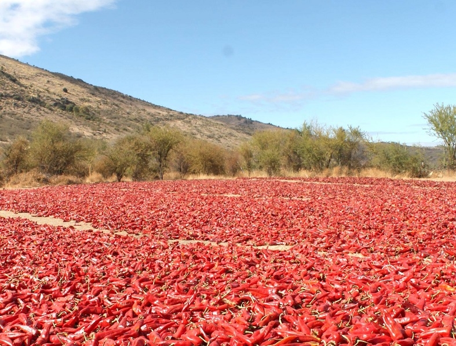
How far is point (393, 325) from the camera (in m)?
3.230
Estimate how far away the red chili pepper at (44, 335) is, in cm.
371.1
